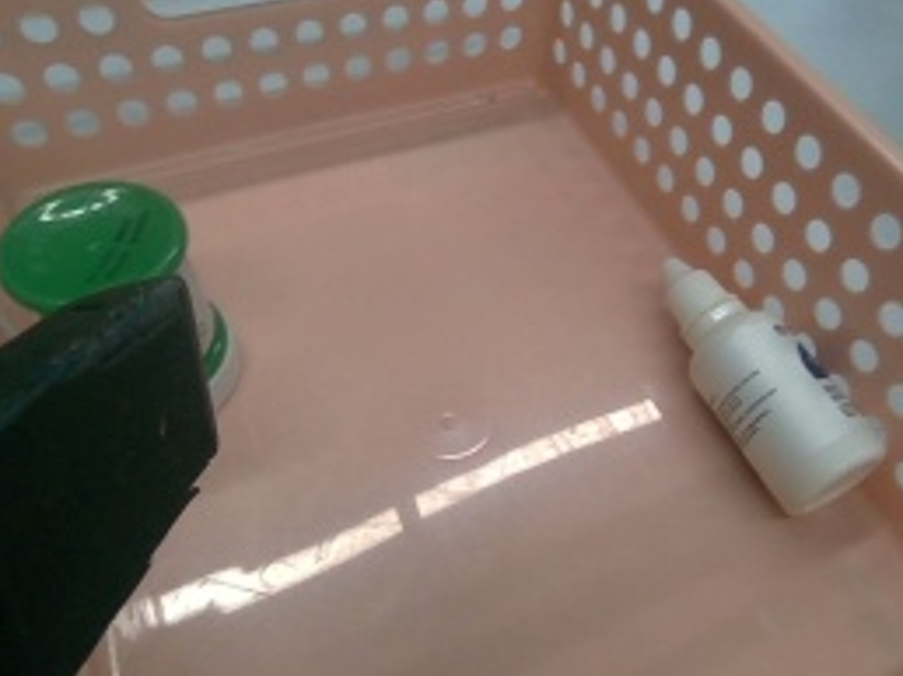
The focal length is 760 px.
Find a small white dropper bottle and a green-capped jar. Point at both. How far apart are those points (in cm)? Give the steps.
Small white dropper bottle: pixel (768, 394), depth: about 19.9 cm
Green-capped jar: pixel (103, 253), depth: about 17.0 cm
Gap in the image plane: about 16.1 cm
Depth gap = 19.9 - 17.0 = 2.9 cm
Total distance = sqrt(gap in the image plane^2 + depth gap^2) = sqrt(16.1^2 + 2.9^2) = 16.4 cm
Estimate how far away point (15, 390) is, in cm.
6.0
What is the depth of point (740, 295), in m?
0.24
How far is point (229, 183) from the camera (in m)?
0.26
